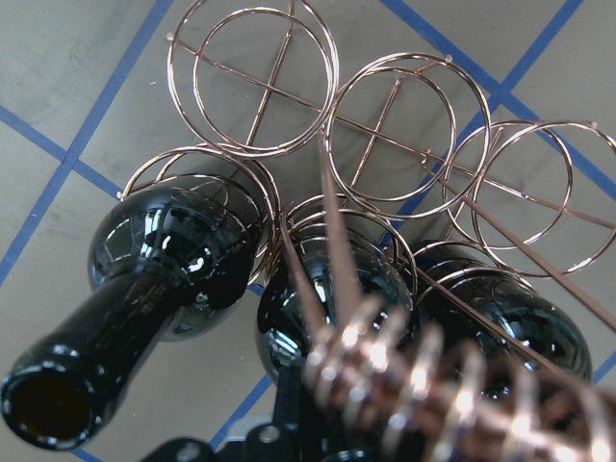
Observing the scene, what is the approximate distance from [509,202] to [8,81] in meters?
0.40

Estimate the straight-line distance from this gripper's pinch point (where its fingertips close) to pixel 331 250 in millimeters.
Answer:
69

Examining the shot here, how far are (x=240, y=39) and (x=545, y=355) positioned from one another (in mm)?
280

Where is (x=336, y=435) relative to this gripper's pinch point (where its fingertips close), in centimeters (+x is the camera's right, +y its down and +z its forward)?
(-0.5, -0.9, -4.9)

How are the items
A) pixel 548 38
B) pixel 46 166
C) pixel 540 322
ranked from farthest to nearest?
pixel 46 166 → pixel 548 38 → pixel 540 322

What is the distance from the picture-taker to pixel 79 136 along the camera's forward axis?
1.122ft

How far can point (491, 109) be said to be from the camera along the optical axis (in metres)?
0.34

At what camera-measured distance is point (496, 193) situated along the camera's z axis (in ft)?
1.16

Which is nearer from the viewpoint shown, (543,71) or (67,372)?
(67,372)

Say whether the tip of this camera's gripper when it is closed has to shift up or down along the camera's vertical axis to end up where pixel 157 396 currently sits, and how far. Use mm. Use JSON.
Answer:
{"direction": "down", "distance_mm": 92}

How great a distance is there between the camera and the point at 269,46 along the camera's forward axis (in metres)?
0.33

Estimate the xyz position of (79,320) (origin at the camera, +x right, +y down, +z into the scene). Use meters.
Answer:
(-0.069, 0.027, 0.131)

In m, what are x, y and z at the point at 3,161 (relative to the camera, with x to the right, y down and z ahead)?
(-0.244, -0.052, 0.347)

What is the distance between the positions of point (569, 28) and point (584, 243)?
6.58 inches

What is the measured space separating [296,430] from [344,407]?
0.55 inches

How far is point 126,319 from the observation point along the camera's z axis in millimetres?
138

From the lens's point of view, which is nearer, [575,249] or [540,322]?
[540,322]

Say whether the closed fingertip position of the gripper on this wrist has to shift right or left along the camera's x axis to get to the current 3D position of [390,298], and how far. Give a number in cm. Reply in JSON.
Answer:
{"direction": "right", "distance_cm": 2.2}

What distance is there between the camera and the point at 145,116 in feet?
1.11

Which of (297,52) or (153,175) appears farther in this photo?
(153,175)

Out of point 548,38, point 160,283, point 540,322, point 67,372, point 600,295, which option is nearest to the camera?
point 67,372

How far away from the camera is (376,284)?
0.19 metres

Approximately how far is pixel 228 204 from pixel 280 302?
0.06 meters

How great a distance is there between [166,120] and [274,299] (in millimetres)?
213

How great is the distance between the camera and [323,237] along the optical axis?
0.24m

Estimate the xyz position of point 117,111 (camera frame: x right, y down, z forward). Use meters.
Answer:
(-0.148, -0.089, 0.337)

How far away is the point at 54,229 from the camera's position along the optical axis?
0.36 m
